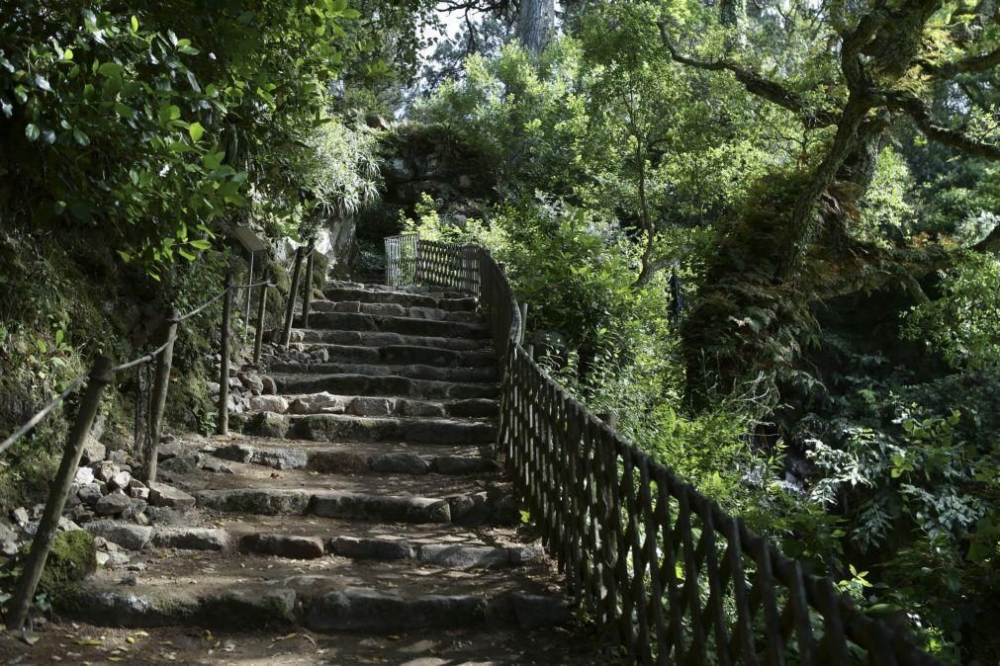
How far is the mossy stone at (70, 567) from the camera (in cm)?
369.5
